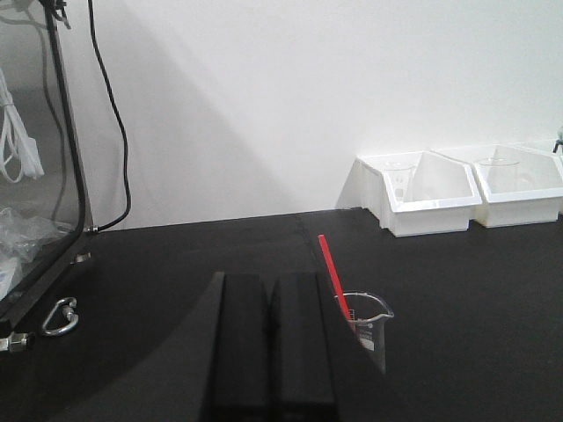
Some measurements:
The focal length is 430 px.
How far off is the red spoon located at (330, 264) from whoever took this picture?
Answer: roughly 44.6 cm
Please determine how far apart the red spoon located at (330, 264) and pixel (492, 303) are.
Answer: roughly 22.8 cm
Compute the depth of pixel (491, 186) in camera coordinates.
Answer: roughly 80.2 cm
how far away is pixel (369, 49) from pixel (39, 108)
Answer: roughly 62.1 cm
